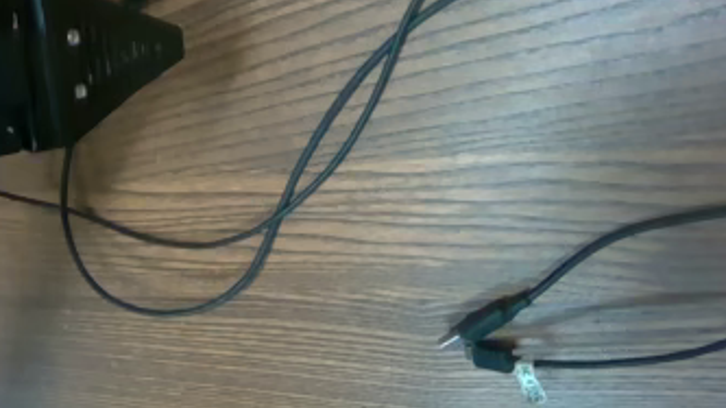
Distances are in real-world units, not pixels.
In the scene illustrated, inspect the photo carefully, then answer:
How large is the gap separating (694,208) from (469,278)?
105 mm

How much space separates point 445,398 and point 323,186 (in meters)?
0.13

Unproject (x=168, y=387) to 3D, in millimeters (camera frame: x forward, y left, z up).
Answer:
(446, 125, -117)

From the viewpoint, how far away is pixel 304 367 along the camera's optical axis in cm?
40.3

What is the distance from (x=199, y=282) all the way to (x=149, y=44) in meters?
0.16

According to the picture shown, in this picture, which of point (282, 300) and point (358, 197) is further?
point (282, 300)

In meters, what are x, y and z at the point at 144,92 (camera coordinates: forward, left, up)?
(0.407, 0.128, 0.065)

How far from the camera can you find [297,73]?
368 millimetres

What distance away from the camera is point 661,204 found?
0.32 m

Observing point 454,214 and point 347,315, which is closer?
point 454,214

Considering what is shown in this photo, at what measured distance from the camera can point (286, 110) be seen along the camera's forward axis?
0.37 metres

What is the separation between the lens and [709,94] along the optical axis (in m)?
0.30

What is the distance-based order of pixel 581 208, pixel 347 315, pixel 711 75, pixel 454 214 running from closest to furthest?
pixel 711 75, pixel 581 208, pixel 454 214, pixel 347 315

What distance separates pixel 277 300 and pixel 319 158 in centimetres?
8.7

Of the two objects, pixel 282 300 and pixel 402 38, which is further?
pixel 282 300

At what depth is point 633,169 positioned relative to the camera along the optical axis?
0.32m

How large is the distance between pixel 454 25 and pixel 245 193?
14.7 cm

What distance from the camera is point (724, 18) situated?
0.29 metres

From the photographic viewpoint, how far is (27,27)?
10.23 inches

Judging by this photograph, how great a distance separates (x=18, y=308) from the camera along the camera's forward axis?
48.6 centimetres

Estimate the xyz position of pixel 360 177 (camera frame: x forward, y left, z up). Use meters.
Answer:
(0.366, 0.002, 0.013)

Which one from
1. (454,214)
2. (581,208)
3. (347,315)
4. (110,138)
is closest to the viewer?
(581,208)

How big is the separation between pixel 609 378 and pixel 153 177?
0.888ft
